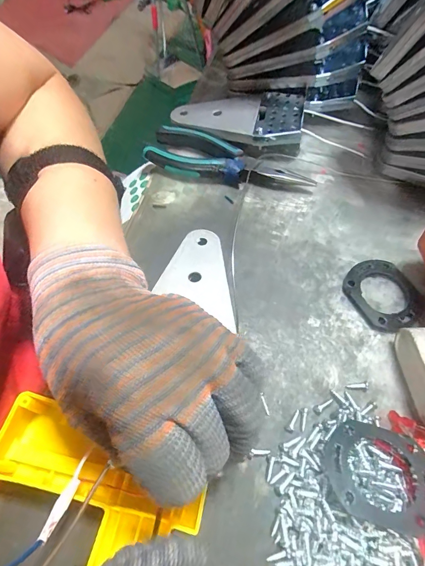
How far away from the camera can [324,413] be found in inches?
8.40

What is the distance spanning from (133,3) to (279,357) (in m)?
2.380

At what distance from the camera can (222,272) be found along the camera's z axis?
0.818 ft

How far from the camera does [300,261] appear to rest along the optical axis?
10.85 inches

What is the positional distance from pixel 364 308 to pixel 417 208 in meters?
0.126

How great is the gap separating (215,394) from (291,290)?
5.39 inches

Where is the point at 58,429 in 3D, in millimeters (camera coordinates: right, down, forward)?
(-94, 90, 207)

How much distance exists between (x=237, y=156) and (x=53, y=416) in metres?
0.258

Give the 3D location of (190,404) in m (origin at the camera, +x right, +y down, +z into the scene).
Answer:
(-0.009, 0.049, 0.135)

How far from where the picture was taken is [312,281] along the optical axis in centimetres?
26.6

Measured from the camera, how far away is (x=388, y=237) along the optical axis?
28.8 centimetres

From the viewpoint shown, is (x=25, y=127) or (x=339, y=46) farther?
(x=339, y=46)

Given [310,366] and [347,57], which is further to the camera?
[347,57]

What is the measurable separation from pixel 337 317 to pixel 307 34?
10.04 inches

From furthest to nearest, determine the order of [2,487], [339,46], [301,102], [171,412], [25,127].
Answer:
[301,102] > [339,46] > [25,127] > [2,487] > [171,412]

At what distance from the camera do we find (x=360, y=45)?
0.307m

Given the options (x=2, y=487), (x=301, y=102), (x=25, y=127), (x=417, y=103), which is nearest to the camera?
(x=2, y=487)

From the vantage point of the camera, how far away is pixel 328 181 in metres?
0.321

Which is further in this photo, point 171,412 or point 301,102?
point 301,102

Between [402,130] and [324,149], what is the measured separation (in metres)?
0.070

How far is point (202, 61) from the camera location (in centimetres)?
177.4

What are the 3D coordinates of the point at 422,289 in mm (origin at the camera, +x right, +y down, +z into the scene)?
(165, 5, 260)

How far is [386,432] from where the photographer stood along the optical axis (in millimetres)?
196
